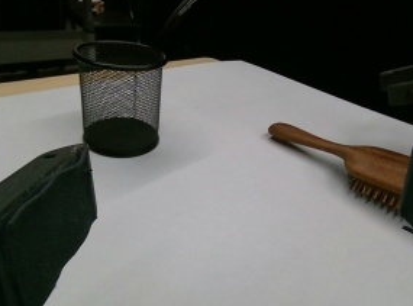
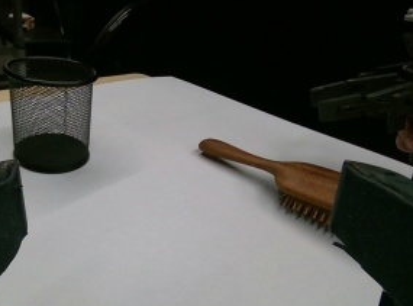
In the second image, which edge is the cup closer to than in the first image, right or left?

left

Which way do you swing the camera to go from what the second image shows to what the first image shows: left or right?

left

